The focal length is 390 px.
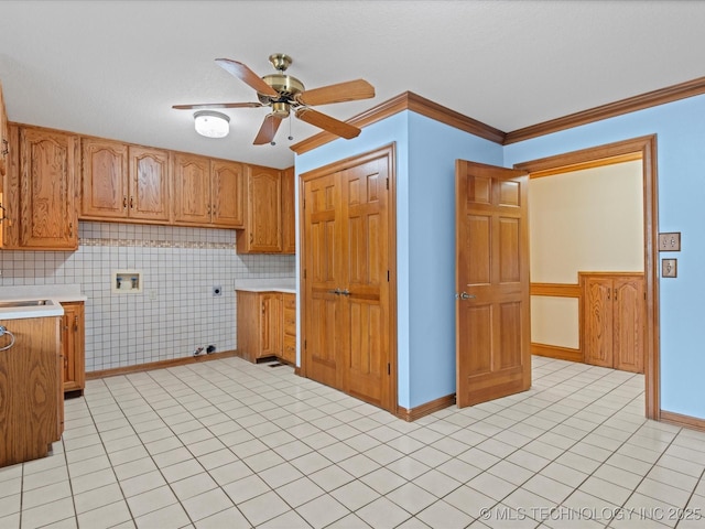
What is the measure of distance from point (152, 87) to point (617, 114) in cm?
354

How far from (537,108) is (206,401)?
3691 mm

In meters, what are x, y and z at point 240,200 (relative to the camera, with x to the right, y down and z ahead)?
(-1.38, -0.80, 4.84)

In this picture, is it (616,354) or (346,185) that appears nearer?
(346,185)

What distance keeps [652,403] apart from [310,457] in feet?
8.42

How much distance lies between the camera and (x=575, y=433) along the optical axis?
8.80 ft

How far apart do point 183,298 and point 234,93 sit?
2.75 m

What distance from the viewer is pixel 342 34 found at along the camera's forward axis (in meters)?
2.15

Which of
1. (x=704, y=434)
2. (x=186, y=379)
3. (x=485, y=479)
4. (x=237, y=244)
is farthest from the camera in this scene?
(x=237, y=244)

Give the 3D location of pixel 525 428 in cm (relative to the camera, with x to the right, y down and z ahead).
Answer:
(123, 116, 277)

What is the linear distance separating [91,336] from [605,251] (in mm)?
5688

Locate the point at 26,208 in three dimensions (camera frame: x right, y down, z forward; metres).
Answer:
(-2.96, -0.51, 3.56)

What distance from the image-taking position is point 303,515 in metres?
1.83

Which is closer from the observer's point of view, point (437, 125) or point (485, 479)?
point (485, 479)

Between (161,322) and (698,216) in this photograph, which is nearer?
(698,216)

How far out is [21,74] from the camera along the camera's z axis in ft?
8.50

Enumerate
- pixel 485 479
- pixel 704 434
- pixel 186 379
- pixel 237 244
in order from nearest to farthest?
pixel 485 479 < pixel 704 434 < pixel 186 379 < pixel 237 244

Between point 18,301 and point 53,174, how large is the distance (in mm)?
1217

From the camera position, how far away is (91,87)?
9.18ft

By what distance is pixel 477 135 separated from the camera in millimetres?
3551

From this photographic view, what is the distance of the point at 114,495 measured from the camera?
2006mm

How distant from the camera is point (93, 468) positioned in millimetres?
2270

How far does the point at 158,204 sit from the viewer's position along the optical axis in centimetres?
428
